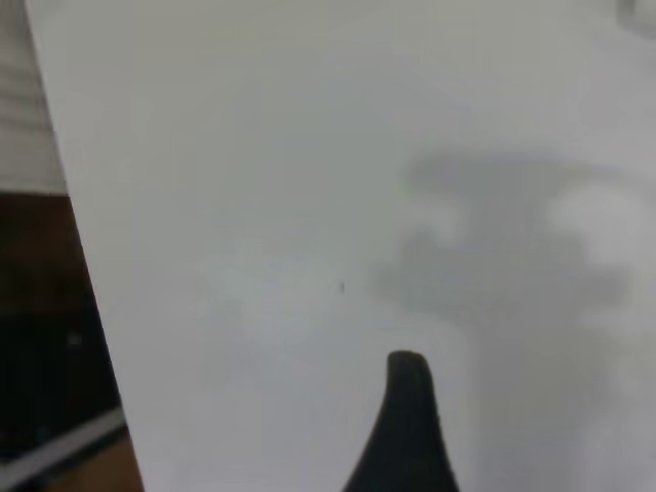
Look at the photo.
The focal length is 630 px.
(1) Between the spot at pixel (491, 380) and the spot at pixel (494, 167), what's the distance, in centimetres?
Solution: 15.1 cm
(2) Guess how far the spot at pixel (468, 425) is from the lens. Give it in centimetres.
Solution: 45.8 cm
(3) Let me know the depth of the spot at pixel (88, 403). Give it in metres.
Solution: 1.647 m
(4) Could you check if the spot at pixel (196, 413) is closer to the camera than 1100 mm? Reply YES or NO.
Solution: YES
